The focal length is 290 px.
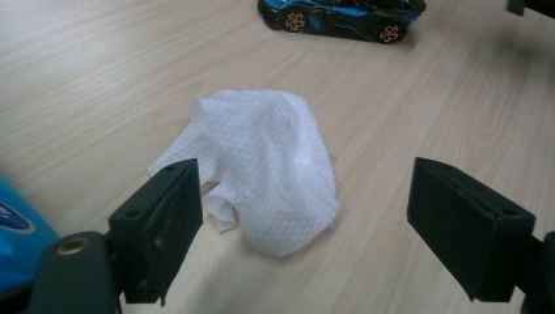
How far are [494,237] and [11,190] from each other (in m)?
0.177

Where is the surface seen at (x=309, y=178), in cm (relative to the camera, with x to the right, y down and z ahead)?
(1.7, 1.2, 15.4)

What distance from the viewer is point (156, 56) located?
0.702 feet

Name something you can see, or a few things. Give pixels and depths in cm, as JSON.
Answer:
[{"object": "wipe", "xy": [268, 177], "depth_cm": 14.0}]

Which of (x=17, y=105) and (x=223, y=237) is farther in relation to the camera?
(x=17, y=105)

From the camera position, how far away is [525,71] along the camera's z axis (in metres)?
0.281

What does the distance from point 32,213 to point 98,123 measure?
7.2 centimetres

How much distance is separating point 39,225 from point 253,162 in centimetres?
8.9

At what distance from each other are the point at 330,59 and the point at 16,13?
0.249 meters

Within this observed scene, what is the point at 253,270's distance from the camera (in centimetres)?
13.8

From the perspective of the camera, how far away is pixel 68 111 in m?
0.174

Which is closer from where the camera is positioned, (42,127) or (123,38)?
(42,127)

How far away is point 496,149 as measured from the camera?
0.689 feet

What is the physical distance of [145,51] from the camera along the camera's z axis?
0.215 metres

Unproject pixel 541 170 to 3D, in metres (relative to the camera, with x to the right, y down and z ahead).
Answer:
(0.191, 0.010, 0.204)

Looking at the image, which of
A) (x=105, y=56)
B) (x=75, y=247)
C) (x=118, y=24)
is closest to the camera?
(x=75, y=247)

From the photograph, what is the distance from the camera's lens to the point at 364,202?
0.168 meters

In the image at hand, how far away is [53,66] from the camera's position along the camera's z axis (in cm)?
19.3
